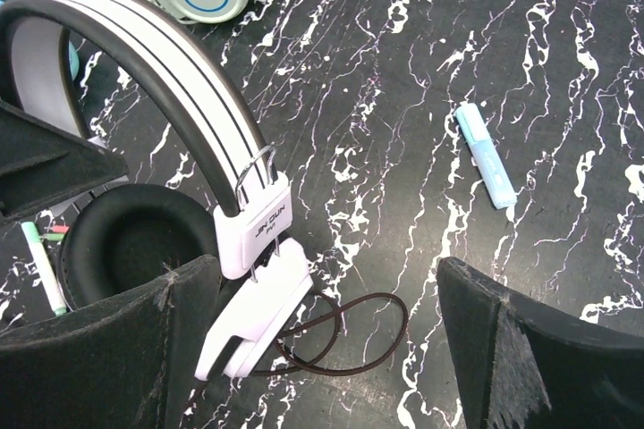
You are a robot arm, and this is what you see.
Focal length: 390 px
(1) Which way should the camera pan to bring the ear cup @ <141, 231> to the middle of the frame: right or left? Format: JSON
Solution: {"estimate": "left"}
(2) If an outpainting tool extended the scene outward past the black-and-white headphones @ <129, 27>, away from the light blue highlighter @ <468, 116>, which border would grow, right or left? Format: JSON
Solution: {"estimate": "left"}
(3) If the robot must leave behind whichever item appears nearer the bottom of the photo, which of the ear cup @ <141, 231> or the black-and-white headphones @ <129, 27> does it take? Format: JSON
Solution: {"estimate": "the black-and-white headphones"}
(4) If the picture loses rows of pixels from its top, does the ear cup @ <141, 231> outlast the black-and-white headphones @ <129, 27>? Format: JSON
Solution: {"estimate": "yes"}
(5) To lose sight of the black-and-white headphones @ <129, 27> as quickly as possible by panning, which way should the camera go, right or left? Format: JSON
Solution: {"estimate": "right"}
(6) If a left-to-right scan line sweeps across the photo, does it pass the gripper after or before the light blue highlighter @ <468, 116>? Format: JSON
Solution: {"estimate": "before"}
